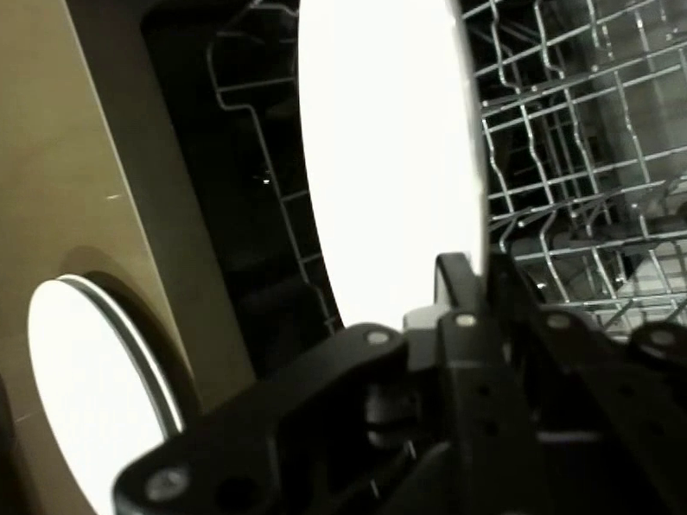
> What depth would a depth sensor at the camera report for point [209, 366] (millimetres)?
389
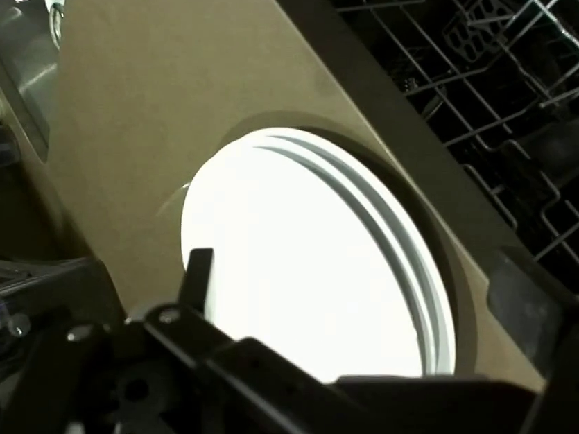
> What depth would a depth sensor at the camera report for point [537, 38] (millimetres)?
493
